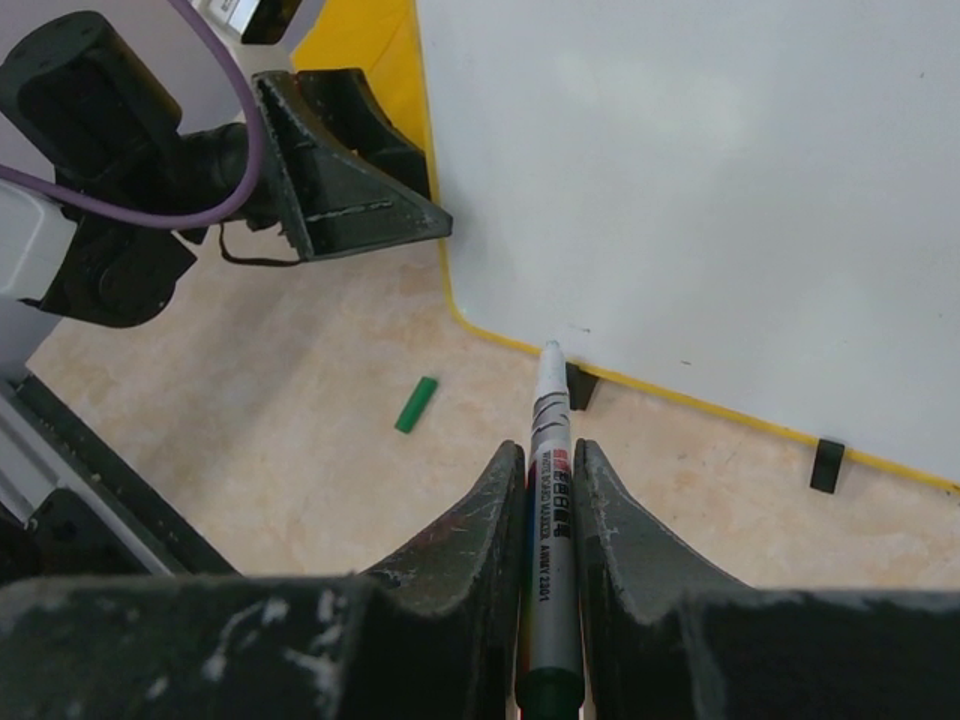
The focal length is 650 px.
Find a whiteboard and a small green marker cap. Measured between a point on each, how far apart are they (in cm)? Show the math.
Whiteboard: at (812, 203), depth ≈ 28.6 cm
Small green marker cap: at (423, 390), depth ≈ 45.6 cm
Gap across the image ≈ 22.9 cm
Depth gap = 45.6 − 28.6 = 17.0 cm
Distance = √(gap across the image² + depth gap²) = √(22.9² + 17.0²) = 28.5 cm
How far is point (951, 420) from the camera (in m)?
0.302
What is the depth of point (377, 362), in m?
0.485
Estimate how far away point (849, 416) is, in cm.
32.9
